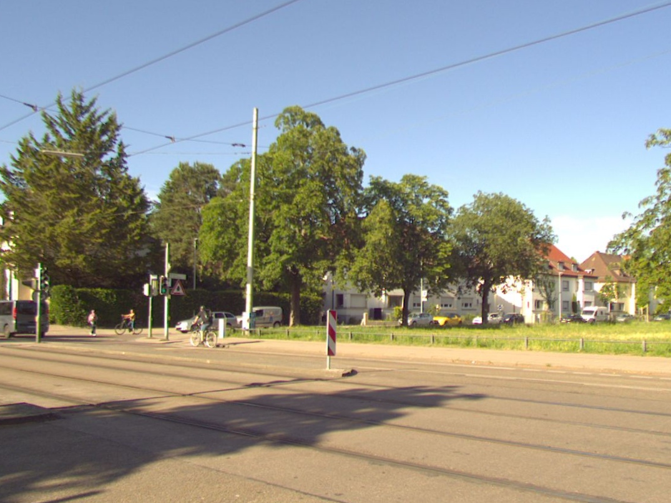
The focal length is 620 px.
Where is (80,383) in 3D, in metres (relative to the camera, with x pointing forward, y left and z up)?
(12.60, 5.09, -2.58)

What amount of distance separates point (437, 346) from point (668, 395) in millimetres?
13743

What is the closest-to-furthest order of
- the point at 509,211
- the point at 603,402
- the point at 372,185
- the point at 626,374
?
the point at 603,402 < the point at 626,374 < the point at 372,185 < the point at 509,211

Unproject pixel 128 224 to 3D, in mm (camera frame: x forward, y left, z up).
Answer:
(50572, 16453, 2009)

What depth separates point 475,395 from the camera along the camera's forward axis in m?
10.3

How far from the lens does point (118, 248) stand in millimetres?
46938

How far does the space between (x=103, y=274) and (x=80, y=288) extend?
2.06 metres

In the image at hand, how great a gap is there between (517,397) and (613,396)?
1.77 meters

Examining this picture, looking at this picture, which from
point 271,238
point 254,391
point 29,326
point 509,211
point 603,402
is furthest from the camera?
point 509,211

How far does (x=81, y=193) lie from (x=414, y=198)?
24.2 metres

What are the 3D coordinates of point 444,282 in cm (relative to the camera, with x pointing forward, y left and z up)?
(4419, -785, -217)

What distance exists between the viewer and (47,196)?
146 feet

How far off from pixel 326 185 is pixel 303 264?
855 centimetres

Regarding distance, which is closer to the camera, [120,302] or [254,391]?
[254,391]

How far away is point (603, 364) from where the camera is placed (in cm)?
1717

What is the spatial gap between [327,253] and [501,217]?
19.4 m

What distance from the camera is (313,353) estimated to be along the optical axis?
23.6 m

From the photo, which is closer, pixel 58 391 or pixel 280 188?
pixel 58 391

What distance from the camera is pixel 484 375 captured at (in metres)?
14.7

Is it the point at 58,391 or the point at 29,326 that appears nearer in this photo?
the point at 58,391

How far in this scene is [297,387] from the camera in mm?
11483

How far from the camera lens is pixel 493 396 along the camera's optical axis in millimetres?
10047

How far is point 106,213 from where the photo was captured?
4609 cm
